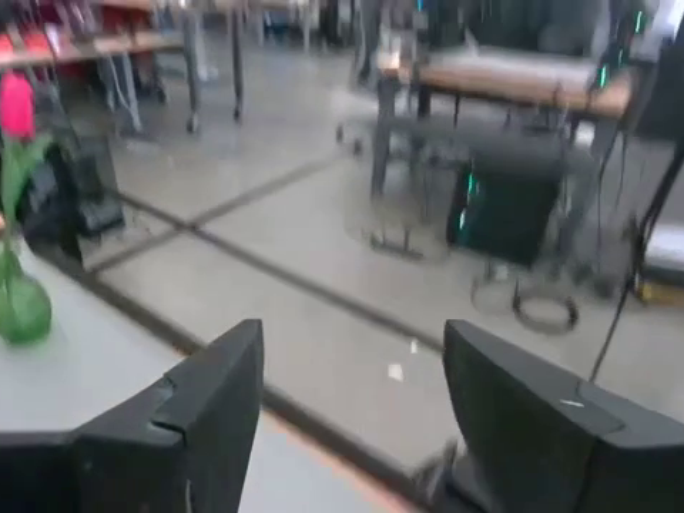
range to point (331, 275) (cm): 225
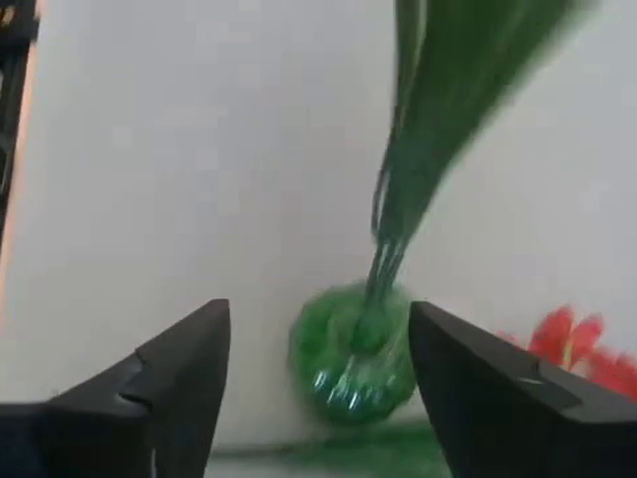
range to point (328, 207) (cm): 28
